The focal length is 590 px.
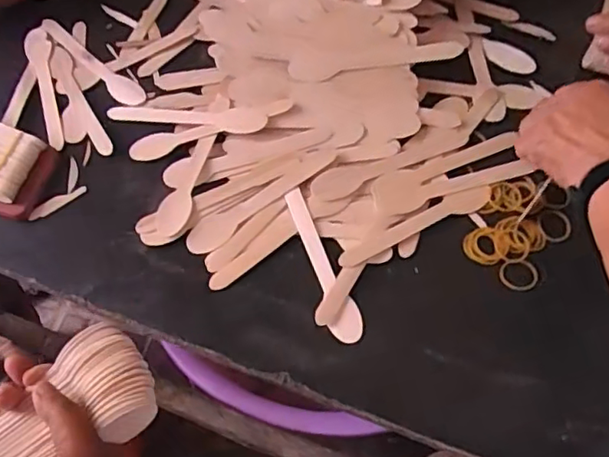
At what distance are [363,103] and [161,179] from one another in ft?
0.668

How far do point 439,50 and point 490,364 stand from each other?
301 millimetres

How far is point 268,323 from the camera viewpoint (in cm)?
47.8

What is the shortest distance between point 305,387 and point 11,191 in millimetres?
319

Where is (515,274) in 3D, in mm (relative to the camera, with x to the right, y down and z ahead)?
(175, 42, 535)

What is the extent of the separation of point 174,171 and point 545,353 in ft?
1.156

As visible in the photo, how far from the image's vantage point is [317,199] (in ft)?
1.767

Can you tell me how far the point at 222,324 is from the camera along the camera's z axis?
18.63 inches

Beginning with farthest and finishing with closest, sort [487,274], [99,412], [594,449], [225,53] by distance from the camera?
[225,53]
[487,274]
[594,449]
[99,412]

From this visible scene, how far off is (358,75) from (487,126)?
0.430 ft

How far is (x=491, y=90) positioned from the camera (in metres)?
0.637

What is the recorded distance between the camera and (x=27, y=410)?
349mm

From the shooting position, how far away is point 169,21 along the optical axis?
658 millimetres

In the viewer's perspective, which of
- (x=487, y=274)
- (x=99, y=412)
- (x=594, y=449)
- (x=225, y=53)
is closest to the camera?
(x=99, y=412)

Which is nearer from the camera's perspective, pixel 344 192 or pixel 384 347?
pixel 384 347

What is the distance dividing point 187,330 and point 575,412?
306 millimetres

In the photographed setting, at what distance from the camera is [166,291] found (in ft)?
1.614

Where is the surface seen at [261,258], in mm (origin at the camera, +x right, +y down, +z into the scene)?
(-38, 27, 510)

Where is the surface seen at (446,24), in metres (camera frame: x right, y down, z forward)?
(0.139, -0.204, 0.667)

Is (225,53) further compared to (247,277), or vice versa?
(225,53)

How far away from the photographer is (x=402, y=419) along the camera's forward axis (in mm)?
456

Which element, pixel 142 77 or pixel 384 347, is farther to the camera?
pixel 142 77

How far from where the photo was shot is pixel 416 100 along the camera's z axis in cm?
60.4
